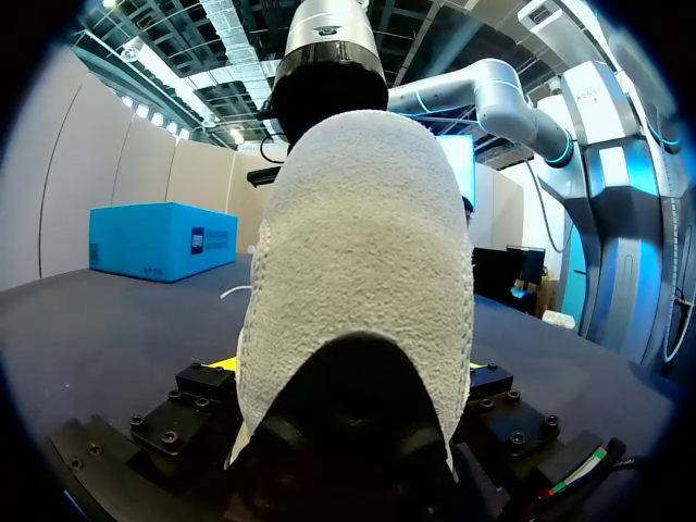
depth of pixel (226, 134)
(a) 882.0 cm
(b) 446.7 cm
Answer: (b)
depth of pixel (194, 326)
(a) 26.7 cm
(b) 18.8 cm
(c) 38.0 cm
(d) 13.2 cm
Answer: (b)
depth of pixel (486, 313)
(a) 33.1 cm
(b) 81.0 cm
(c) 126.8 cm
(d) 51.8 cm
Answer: (a)
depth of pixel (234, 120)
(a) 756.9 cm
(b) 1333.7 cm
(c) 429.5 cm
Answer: (c)
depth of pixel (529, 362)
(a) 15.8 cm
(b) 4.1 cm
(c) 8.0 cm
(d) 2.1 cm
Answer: (a)
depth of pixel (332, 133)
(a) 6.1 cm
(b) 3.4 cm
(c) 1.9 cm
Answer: (a)
